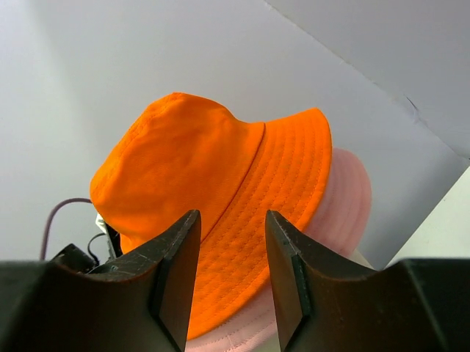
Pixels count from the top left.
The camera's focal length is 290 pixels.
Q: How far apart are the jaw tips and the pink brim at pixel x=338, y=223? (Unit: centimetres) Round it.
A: Approx. 11 centimeters
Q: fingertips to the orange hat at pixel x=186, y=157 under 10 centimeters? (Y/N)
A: Y
